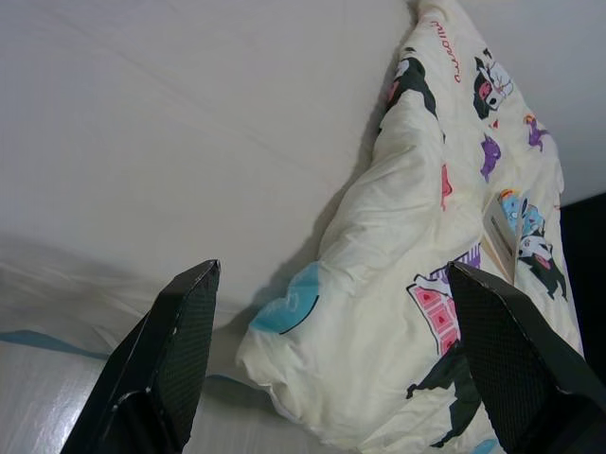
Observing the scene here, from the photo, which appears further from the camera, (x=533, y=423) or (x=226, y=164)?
(x=226, y=164)

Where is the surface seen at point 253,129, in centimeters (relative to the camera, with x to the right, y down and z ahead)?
(-6.2, -9.9, 41.9)

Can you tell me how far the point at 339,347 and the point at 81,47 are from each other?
360mm

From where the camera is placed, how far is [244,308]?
0.350 metres

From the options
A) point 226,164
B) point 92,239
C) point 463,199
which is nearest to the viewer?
point 92,239

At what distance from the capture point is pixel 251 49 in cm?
46.3

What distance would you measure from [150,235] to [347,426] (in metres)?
0.253

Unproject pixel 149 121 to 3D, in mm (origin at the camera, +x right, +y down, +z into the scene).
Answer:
(-151, -89, 348)

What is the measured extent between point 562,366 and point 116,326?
0.417m

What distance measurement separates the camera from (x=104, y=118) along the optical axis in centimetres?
32.4

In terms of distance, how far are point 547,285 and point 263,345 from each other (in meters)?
0.725

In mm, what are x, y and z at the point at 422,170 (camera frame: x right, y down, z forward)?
(139, -56, 453)

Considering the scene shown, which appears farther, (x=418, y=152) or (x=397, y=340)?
(x=418, y=152)

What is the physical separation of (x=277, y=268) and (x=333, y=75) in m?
0.319

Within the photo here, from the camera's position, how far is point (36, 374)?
1.921ft

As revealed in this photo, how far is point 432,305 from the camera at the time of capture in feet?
1.422

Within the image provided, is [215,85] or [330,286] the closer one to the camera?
[330,286]

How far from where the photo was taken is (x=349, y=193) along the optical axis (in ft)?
1.441

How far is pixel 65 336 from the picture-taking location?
430 millimetres

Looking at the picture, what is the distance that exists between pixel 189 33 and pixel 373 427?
0.469m

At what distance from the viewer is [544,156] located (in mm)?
989

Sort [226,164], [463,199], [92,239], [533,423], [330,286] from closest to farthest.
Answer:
[533,423] < [92,239] < [330,286] < [226,164] < [463,199]

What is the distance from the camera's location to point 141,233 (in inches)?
12.23
